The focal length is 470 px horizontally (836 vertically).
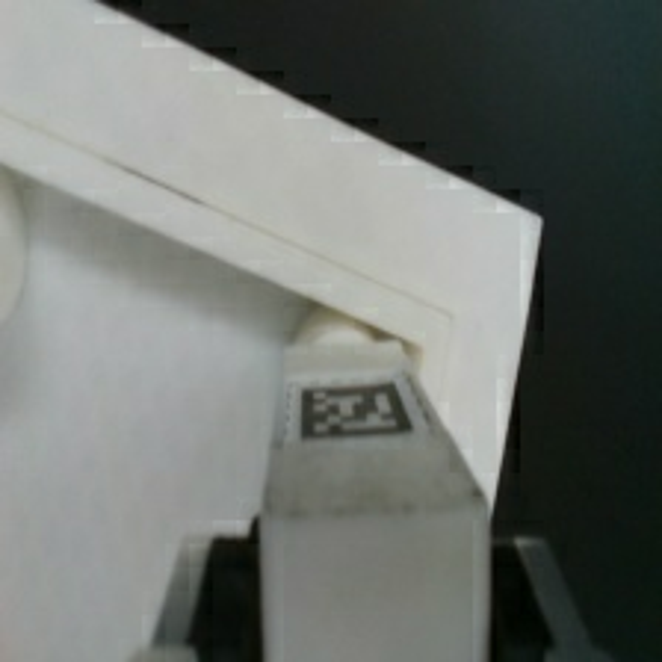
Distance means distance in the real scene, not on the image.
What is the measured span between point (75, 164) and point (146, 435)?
5.5cm

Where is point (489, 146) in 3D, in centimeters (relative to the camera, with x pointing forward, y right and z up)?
(15.3, 5.0, 3.3)

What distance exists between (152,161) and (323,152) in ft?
0.143

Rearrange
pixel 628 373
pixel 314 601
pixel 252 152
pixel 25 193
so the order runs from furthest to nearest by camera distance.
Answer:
pixel 628 373 → pixel 25 193 → pixel 252 152 → pixel 314 601

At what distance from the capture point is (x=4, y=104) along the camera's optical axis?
11.6 centimetres

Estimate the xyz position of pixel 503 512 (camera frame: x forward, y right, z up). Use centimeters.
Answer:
(16.7, 6.0, -3.7)

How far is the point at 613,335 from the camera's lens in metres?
0.163

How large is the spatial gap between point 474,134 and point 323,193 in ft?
0.192

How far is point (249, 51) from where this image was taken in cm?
14.5

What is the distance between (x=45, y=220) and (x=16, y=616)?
0.250ft

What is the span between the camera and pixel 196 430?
15.4cm

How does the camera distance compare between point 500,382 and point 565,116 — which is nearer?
point 500,382

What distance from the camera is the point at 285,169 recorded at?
0.121m

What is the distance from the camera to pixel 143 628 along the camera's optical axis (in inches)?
6.28

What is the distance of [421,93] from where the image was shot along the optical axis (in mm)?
150

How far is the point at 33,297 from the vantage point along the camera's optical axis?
14.6 cm

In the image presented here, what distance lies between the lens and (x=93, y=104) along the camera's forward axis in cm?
11.7

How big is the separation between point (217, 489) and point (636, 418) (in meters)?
0.148

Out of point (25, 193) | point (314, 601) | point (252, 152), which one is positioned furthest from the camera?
point (25, 193)

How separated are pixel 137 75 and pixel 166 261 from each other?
0.039 meters

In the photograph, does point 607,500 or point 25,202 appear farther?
point 607,500

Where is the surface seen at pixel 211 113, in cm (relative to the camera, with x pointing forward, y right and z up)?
(11.9, -3.2, 3.0)

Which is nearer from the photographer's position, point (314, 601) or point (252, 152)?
point (314, 601)
